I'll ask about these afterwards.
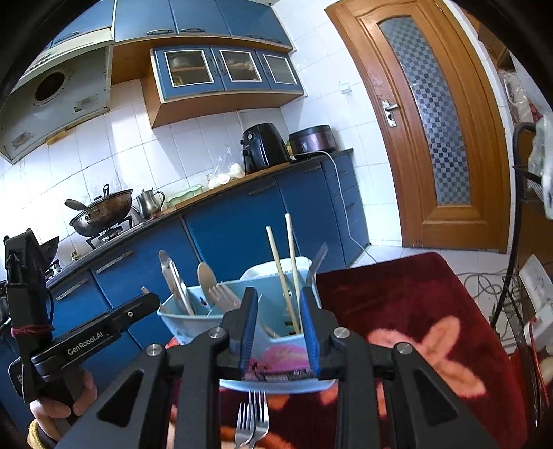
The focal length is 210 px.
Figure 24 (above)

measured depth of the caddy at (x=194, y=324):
199mm
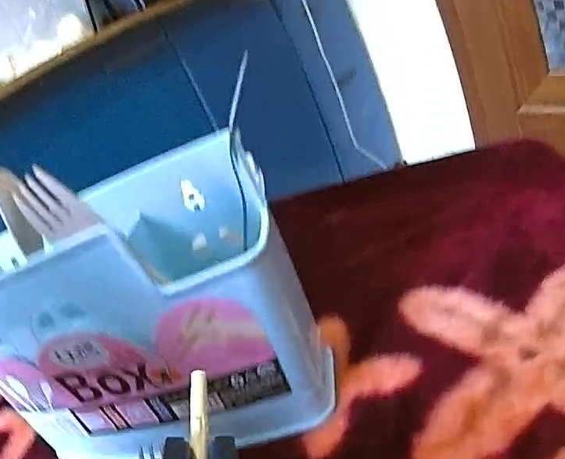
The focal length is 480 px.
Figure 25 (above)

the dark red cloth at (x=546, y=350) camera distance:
220mm
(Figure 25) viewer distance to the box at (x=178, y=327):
201mm
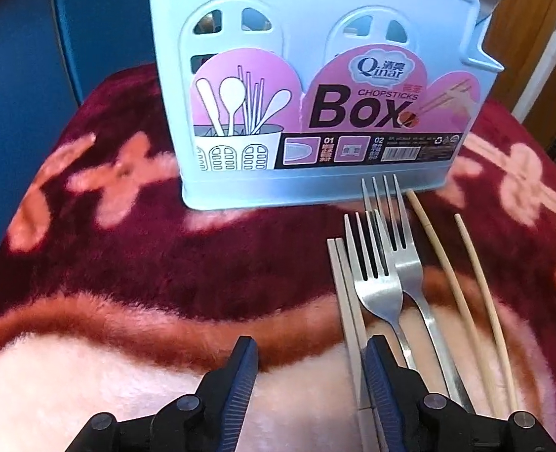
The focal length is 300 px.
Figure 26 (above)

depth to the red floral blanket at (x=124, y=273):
144mm
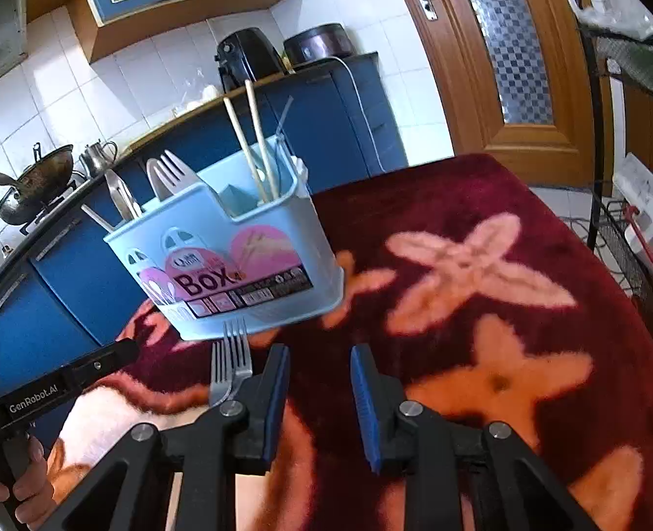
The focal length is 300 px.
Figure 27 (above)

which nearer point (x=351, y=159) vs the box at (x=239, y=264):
the box at (x=239, y=264)
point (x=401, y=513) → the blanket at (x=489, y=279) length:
174mm
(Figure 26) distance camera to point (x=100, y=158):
217mm
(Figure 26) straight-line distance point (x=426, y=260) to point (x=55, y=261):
218mm
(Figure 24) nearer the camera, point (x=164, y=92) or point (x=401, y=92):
point (x=164, y=92)
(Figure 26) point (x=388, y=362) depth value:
89mm
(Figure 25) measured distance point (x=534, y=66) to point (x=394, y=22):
459mm
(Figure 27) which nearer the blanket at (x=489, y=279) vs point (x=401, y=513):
point (x=401, y=513)
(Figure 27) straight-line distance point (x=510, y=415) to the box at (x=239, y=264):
210mm
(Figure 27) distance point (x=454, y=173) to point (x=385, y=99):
1258mm
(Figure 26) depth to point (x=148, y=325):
126mm
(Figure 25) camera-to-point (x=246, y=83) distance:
1098mm
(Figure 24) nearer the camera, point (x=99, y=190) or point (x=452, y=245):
point (x=99, y=190)
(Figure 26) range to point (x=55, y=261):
149mm
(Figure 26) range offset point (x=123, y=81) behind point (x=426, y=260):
163mm
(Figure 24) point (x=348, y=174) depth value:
1382mm
